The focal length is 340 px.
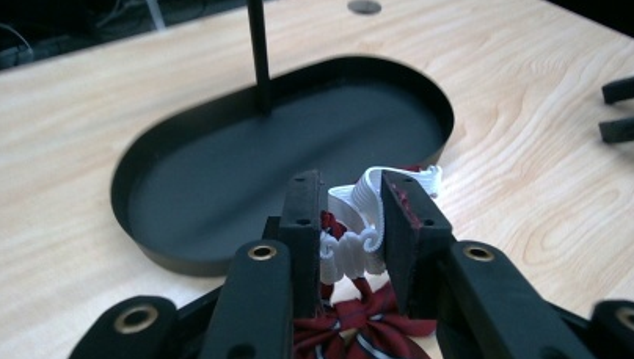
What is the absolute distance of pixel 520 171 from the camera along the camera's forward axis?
0.303 m

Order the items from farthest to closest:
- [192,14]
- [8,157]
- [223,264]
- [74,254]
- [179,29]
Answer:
[192,14] > [179,29] > [8,157] > [74,254] > [223,264]

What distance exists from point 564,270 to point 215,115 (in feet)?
1.011

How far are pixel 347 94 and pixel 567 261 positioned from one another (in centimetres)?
24.2

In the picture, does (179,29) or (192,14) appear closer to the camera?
(179,29)

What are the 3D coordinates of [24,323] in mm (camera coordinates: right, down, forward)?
(-185, 91, 214)

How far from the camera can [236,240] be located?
0.251 metres

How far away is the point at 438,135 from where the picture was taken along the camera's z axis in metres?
0.325

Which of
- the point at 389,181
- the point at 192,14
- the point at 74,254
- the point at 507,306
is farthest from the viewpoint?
the point at 192,14

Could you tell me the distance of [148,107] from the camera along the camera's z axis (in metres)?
0.343

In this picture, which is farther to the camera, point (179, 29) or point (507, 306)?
point (179, 29)

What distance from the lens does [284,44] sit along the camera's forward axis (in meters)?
0.421

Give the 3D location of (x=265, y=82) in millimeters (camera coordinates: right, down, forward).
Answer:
(-47, -89, 312)

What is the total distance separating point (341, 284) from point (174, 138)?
19.0 centimetres

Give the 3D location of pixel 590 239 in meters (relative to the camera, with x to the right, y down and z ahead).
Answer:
(0.213, 0.046, 0.263)

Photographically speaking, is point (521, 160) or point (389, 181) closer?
point (389, 181)

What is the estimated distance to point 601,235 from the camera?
0.265 m

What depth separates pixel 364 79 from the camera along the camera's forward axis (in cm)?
36.9

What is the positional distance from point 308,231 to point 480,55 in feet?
1.414

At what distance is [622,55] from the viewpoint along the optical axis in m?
0.427

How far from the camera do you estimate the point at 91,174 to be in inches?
11.36

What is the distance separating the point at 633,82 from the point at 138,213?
48.0 centimetres

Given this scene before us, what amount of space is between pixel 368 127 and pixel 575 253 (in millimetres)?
195
